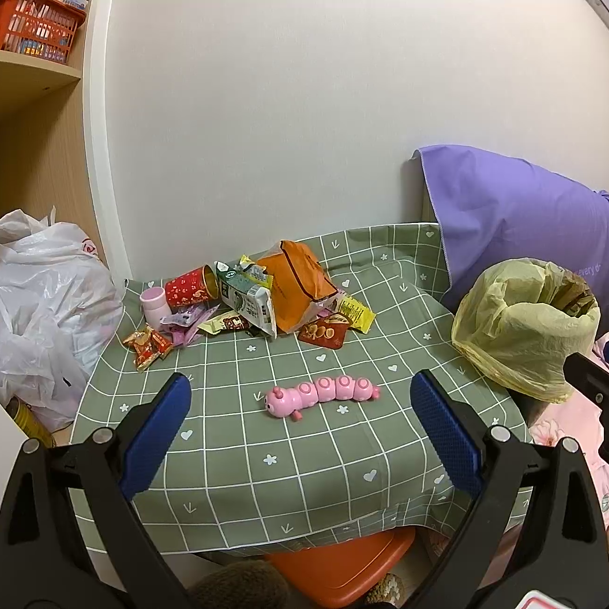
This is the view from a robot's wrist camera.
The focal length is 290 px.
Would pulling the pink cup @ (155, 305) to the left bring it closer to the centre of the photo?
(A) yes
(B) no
B
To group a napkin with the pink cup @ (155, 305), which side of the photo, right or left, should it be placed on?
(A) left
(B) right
A
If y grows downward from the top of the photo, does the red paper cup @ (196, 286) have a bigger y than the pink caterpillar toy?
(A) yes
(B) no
B
